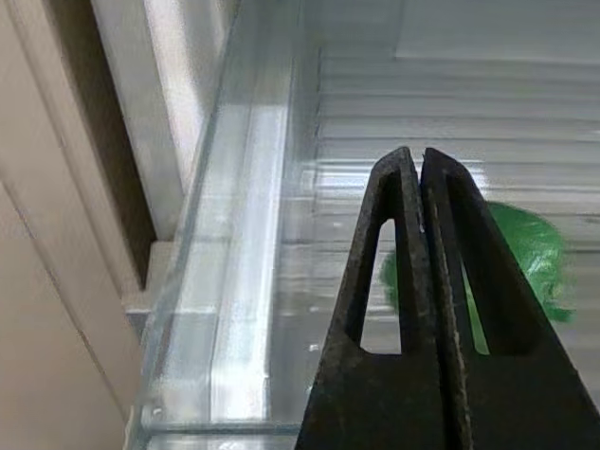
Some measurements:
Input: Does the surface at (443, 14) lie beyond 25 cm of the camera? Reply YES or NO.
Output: YES
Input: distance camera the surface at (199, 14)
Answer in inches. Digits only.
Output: 12.6
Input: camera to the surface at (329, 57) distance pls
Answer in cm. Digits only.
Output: 44.0
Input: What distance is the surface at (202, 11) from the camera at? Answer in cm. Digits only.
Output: 32.1
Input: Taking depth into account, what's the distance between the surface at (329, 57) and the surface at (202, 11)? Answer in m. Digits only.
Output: 0.140
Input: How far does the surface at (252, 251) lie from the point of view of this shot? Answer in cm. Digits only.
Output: 29.2
